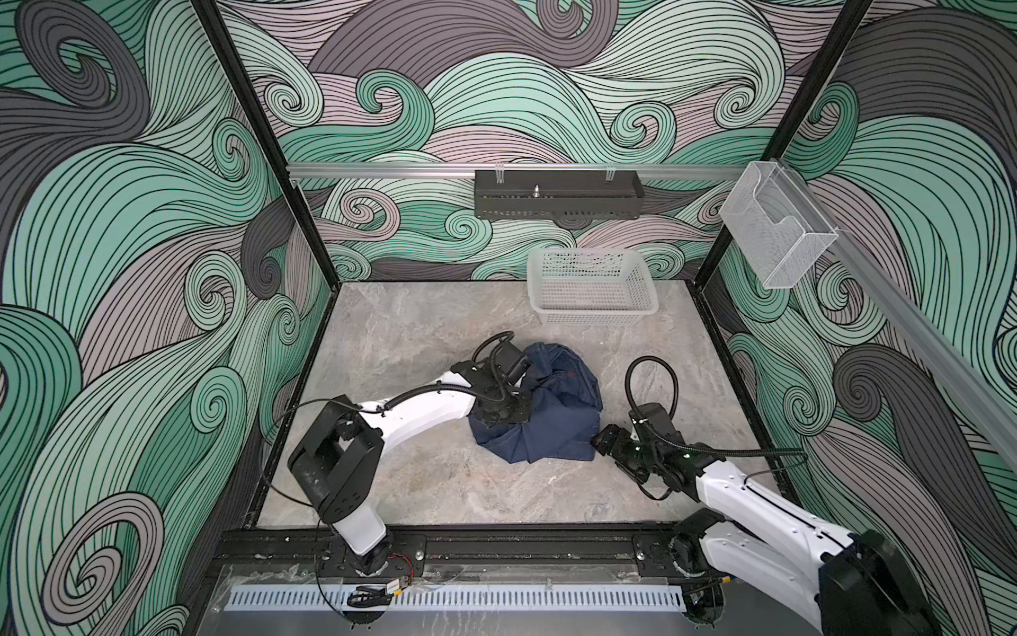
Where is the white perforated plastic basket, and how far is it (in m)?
(567, 285), 1.239 m
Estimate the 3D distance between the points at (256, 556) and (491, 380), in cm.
59.7
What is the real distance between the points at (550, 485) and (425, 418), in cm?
44.4
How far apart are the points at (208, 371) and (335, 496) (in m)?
0.499
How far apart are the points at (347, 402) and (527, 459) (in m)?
0.492
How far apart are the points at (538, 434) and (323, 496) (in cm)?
50.2
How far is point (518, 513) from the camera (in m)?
0.806
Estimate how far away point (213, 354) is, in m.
0.766
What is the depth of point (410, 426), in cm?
52.6
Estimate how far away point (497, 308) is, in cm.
118.3
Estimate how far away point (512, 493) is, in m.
0.830
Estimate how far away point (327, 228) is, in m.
1.134
